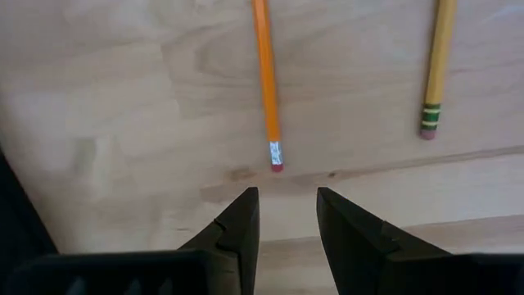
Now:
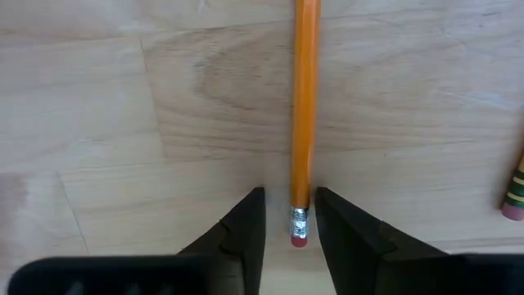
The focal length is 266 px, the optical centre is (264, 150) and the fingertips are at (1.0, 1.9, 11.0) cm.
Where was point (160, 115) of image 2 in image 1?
[176, 87]
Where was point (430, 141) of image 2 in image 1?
[360, 88]
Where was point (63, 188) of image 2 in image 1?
[118, 145]
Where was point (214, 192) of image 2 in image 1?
[218, 136]
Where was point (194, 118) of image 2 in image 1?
[198, 87]
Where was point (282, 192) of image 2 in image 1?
[263, 134]
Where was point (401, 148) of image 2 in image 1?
[340, 95]
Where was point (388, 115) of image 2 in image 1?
[326, 72]
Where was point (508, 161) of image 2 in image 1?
[417, 97]
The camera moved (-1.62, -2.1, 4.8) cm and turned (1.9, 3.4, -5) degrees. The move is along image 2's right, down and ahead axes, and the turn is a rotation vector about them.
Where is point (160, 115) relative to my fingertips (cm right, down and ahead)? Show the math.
Match in image 1: (176, 87)
Lens distortion: small
Without the rotation = (176, 87) rotated by (-1.9, -3.4, 5) degrees = (164, 87)
Parallax in y = 87 - 115 = -28 px
Pixels from centre = 87 - 150 = -63 px
Depth = (focal length * move down - pixels from centre * move ahead) / parallax = (266 * (-2.1) - (-63) * 4.8) / (-28) = (-558.6 - (-302.4)) / (-28) = -256.2 / (-28) = 9.2 cm
Right of the camera = (x - centre x) * depth / focal length = (160 - 264) * 9.2 / 266 = -3.6 cm
Down from the camera = (y - centre y) * depth / focal length = (115 - 150) * 9.2 / 266 = -1.2 cm
Offset = (right, down, depth) - fingertips = (-3.6, -1.2, 9.2) - (1.0, 1.9, 11.0) = (-4.6, -3.1, -1.8) cm
If I closed now, would that point be between the fingertips? no
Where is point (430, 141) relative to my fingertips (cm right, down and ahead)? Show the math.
Match in image 1: (360, 88)
Lens distortion: small
Without the rotation = (360, 88) rotated by (-1.9, -3.4, 5) degrees = (346, 106)
Parallax in x = 346 - 430 = -84 px
Pixels from centre = 346 - 264 = 82 px
Depth = (focal length * move right - pixels from centre * move ahead) / parallax = (266 * (-1.62) - 82 * 4.8) / (-84) = (-430.92 - 393.6) / (-84) = -824.52 / (-84) = 9.8 cm
Right of the camera = (x - centre x) * depth / focal length = (430 - 264) * 9.8 / 266 = 6.1 cm
Down from the camera = (y - centre y) * depth / focal length = (141 - 150) * 9.8 / 266 = -0.3 cm
Offset = (right, down, depth) - fingertips = (6.1, -0.3, 9.8) - (1.0, 1.9, 11.0) = (5.1, -2.2, -1.2) cm
If I closed now, would that point be between the fingertips? no
